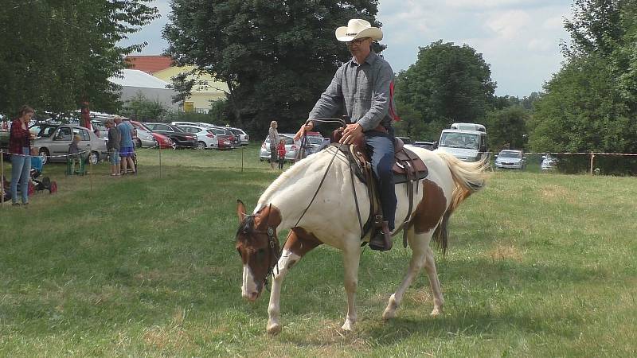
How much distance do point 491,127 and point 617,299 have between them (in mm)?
67382

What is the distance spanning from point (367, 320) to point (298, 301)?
85cm

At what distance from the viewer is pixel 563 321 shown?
605cm

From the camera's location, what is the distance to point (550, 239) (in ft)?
35.3

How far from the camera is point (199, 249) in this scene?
370 inches

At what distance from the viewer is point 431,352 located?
5234mm

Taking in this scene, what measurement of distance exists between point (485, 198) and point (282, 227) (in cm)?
1216

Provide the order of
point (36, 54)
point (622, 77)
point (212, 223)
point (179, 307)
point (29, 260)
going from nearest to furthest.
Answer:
point (179, 307)
point (29, 260)
point (212, 223)
point (36, 54)
point (622, 77)

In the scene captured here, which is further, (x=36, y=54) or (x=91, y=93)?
(x=91, y=93)

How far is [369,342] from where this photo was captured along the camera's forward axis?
5578 millimetres

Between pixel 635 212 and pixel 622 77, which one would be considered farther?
pixel 622 77

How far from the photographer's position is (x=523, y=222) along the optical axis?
12758 mm

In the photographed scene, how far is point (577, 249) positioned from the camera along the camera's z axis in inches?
391

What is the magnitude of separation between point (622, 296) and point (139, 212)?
28.8ft

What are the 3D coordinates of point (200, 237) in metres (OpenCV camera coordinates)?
(-1.82, 0.90, 10.27)

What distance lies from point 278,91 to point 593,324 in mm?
42059

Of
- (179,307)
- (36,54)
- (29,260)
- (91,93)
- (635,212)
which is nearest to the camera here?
(179,307)

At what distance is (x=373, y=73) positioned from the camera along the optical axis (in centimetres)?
612

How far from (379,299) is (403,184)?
1436 mm

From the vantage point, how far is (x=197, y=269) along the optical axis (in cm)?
824

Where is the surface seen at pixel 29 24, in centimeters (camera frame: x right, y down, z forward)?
(-744, -398, 1720)

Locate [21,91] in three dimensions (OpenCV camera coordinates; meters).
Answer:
(-8.02, -2.37, 18.05)

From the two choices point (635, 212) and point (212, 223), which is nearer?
point (212, 223)
